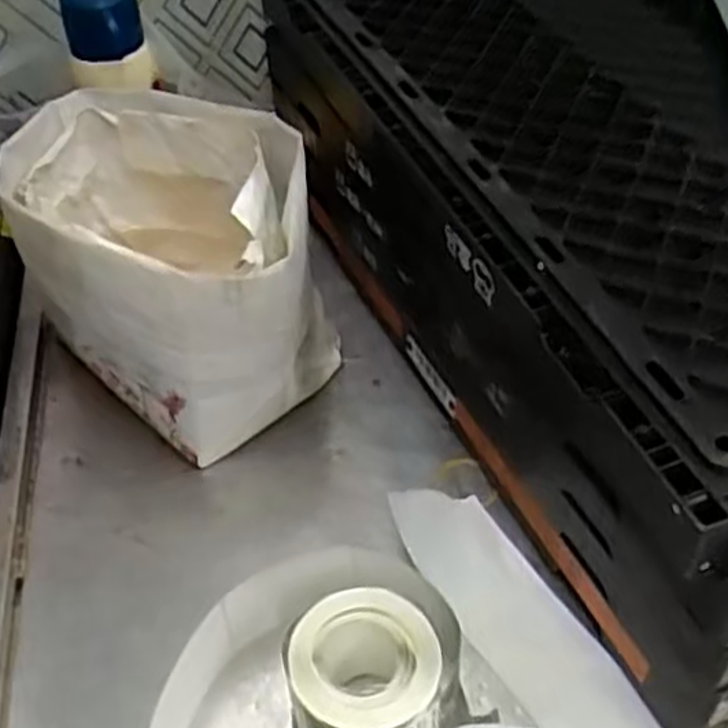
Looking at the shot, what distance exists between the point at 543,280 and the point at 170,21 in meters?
0.598

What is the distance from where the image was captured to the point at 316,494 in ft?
2.118

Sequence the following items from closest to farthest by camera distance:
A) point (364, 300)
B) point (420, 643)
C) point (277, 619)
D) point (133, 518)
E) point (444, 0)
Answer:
point (420, 643) → point (277, 619) → point (133, 518) → point (444, 0) → point (364, 300)

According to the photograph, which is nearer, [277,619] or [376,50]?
[277,619]

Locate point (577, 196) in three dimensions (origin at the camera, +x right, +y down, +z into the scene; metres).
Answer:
(0.119, -0.093, 0.510)

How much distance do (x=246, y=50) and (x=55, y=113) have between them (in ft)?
1.122

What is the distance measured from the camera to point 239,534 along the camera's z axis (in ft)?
2.033

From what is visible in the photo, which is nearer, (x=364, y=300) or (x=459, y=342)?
(x=459, y=342)

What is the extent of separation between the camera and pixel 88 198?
0.741 metres

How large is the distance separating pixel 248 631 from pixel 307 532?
0.287 feet

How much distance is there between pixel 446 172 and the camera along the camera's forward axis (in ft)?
1.782

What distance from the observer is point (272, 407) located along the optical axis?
25.29 inches

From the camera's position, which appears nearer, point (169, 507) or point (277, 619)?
point (277, 619)

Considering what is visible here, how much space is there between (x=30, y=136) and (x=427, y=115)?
12.65 inches

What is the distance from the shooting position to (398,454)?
2.191ft

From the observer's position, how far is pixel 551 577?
23.33 inches

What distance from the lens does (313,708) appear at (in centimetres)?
47.0

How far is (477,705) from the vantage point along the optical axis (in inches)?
20.87

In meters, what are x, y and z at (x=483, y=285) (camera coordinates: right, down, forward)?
(0.065, -0.043, 0.499)

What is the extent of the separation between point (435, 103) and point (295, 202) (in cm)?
11.1

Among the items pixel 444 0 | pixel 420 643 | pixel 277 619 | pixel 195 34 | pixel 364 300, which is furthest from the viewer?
pixel 195 34

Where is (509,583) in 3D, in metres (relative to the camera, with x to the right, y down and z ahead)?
(0.090, 0.136, 0.575)

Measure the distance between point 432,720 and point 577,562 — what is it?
0.131 metres
